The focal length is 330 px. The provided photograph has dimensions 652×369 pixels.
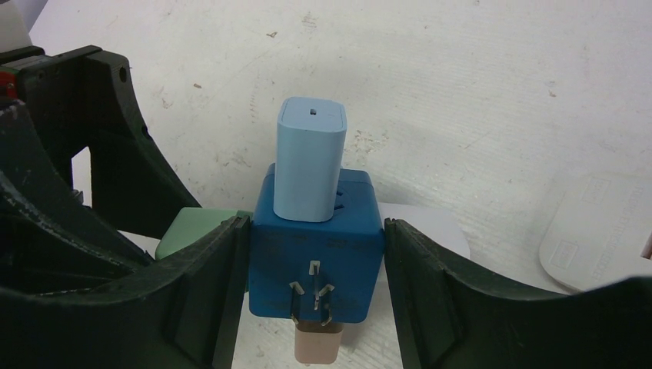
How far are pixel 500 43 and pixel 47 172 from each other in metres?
0.270

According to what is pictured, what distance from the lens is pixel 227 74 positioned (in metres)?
0.326

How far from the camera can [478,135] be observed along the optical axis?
223 millimetres

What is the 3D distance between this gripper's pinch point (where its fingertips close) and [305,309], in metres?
0.043

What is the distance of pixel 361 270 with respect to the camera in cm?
14.9

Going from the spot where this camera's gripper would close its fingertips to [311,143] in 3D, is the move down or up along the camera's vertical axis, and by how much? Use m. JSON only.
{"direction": "up", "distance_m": 0.033}

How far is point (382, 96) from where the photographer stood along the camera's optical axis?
258 mm

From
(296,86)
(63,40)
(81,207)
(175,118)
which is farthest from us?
(63,40)

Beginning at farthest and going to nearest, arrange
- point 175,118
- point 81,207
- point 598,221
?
point 175,118
point 598,221
point 81,207

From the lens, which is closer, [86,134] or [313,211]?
[313,211]

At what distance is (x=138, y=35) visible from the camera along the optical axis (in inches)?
15.76

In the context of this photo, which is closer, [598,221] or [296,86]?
[598,221]

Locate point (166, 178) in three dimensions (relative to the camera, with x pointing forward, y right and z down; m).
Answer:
(0.186, -0.088, -0.003)

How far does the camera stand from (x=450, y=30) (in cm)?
25.1

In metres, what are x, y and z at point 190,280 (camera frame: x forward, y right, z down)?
(0.081, -0.033, 0.024)

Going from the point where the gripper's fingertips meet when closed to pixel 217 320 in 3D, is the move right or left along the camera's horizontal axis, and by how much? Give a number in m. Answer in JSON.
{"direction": "left", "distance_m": 0.029}

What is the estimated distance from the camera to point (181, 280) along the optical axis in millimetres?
79

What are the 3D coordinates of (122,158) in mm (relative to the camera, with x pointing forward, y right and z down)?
(178, -108, -14)

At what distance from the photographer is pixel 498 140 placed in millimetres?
218

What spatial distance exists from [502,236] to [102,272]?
8.39 inches

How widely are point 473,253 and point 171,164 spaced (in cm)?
27.4

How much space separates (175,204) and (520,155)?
214mm

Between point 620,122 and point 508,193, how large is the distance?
0.074 meters

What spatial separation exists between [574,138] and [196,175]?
0.291m

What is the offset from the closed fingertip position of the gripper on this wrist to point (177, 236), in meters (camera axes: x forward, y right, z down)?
(0.015, -0.069, 0.008)

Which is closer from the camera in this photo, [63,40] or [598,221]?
[598,221]

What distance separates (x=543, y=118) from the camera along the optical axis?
21.1 cm
